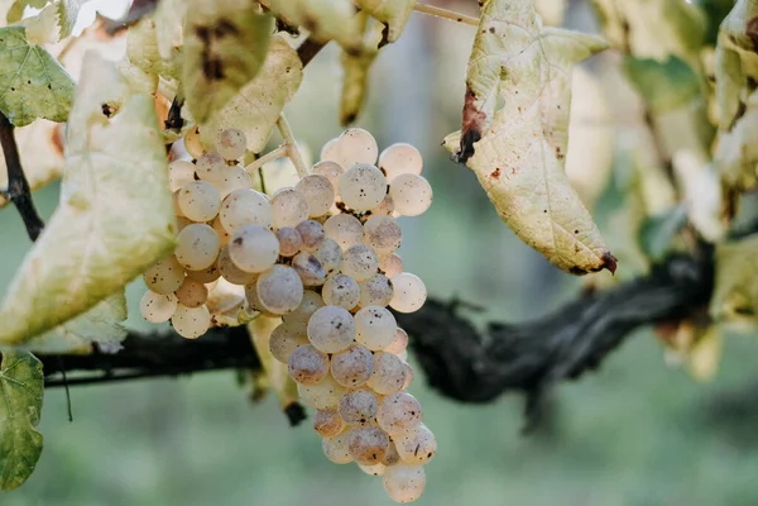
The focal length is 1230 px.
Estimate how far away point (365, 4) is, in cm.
33.8
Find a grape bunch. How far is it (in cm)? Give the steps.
Pixel: (311, 287)
Opposite edges: (222, 133), (425, 485)
Apparent span = sqrt((425 - 222)^2 + (485 - 133)^2) = 406 px
Actual span: about 12.0 cm
Depth = focal length * actual span / apparent span = 1230 * 12.0 / 406 = 36.4 cm
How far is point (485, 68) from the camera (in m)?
0.363
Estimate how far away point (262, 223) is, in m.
0.346
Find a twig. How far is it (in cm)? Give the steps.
Pixel: (292, 146)
Opposite edges: (279, 114), (303, 176)
Apparent span = sqrt((303 - 279)^2 + (176 - 114)^2) = 66 px
Actual span: about 2.1 cm
Depth = focal length * actual span / apparent span = 1230 * 2.1 / 66 = 39.1 cm
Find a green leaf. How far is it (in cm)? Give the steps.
Pixel: (260, 98)
Opposite edges: (212, 144), (296, 51)
Apparent span = sqrt((296 - 212)^2 + (144 - 51)^2) = 125 px
Actual span: about 3.9 cm
Depth = focal length * actual span / apparent span = 1230 * 3.9 / 125 = 38.4 cm
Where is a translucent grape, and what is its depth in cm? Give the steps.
Pixel: (245, 210)
Opposite edges: (219, 211), (270, 209)
Apparent span = sqrt((270 - 219)^2 + (211 - 209)^2) = 51 px
Actual span: about 1.5 cm
Depth = focal length * actual span / apparent span = 1230 * 1.5 / 51 = 36.2 cm
